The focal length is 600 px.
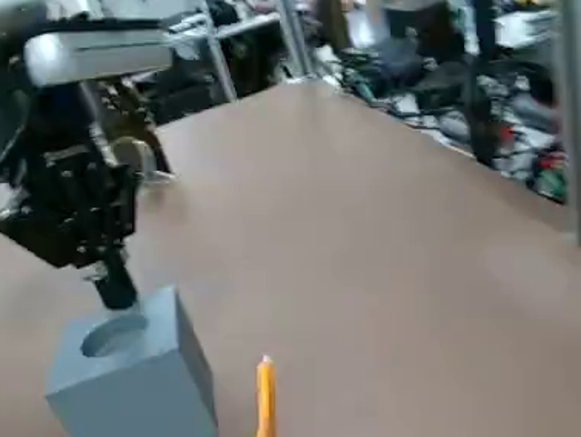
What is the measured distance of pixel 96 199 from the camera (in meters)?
0.42

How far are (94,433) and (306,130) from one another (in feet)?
2.54

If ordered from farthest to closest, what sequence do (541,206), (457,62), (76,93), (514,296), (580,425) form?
(457,62), (541,206), (514,296), (76,93), (580,425)

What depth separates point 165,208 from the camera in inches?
35.60

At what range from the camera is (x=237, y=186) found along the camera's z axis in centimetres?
89.6

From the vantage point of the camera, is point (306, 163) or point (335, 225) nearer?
point (335, 225)

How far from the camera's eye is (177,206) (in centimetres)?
89.5

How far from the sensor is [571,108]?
42.4cm

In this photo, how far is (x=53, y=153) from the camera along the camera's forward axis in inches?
15.95

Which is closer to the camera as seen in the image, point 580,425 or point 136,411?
point 580,425

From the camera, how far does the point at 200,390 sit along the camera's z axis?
15.44 inches

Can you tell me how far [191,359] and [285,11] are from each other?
121.8 cm

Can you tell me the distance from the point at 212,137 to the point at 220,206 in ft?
1.42

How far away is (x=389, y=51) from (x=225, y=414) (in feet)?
3.27

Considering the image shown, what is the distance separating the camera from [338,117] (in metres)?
1.09

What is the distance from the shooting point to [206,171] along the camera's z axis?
3.364ft

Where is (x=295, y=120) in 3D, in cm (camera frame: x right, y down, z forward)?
(1.0, -18.6, 117.2)

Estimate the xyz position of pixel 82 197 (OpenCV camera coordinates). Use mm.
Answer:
(-142, -14, 409)

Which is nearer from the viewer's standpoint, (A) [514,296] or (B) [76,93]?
(B) [76,93]

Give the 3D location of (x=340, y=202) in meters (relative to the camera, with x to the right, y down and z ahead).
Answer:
(0.061, -0.018, 0.730)

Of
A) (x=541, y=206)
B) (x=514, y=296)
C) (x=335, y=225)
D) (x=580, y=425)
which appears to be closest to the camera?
(x=580, y=425)

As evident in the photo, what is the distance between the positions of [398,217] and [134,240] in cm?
37.3

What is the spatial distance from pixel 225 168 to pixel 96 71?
25.82 inches
